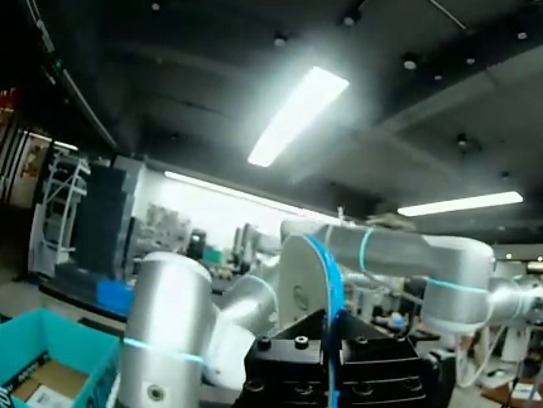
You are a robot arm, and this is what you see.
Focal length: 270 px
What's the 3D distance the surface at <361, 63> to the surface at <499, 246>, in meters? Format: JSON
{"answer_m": 4.53}

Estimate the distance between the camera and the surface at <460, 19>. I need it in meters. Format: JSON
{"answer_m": 1.17}

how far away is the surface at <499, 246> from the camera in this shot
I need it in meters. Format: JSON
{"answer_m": 3.73}

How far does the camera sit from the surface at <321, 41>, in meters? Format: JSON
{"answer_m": 1.87}

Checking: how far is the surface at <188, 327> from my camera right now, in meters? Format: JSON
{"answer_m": 0.26}

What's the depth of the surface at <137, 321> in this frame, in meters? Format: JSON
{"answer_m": 0.25}

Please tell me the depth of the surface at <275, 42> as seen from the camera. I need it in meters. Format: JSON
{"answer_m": 2.01}

